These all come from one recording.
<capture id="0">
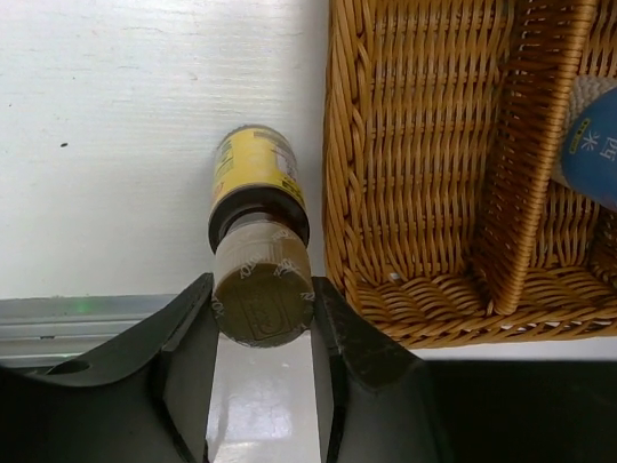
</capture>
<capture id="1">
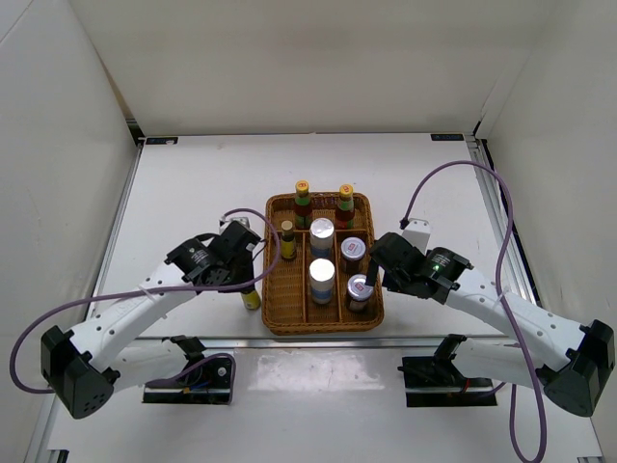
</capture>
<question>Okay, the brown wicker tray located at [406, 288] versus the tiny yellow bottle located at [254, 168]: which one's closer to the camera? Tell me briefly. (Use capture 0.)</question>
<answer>Closer: the tiny yellow bottle</answer>
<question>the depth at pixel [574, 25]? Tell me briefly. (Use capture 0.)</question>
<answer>Pixel [574, 25] sits about 7.6 inches away.</answer>
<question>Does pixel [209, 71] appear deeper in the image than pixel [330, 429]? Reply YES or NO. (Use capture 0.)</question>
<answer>YES</answer>
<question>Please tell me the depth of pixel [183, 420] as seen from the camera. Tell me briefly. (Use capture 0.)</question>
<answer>Around 3.6 inches.</answer>
